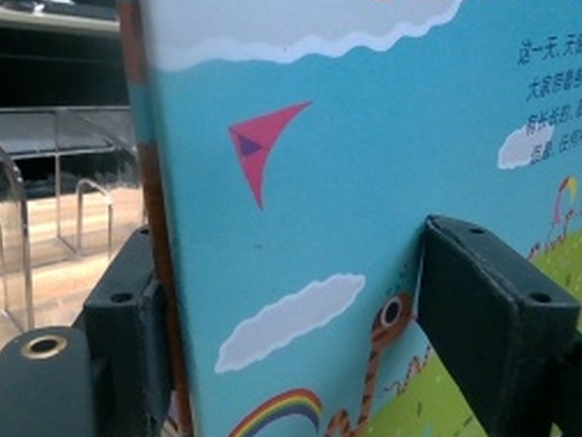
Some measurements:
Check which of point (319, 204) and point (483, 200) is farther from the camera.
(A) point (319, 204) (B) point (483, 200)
B
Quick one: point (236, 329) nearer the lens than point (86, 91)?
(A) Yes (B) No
A
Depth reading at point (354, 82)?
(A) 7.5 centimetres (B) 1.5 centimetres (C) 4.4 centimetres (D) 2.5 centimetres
A
